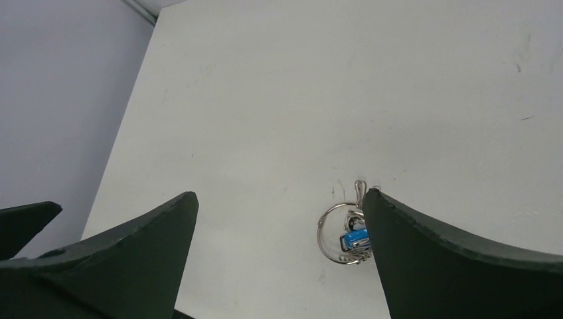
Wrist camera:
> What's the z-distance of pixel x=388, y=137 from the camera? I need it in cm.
40.0cm.
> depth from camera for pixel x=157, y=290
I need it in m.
0.101m.
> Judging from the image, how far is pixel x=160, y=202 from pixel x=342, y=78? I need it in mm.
423mm.
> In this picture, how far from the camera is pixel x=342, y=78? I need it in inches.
18.2in.
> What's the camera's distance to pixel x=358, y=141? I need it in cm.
41.9cm.
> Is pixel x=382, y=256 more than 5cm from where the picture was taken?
Yes.
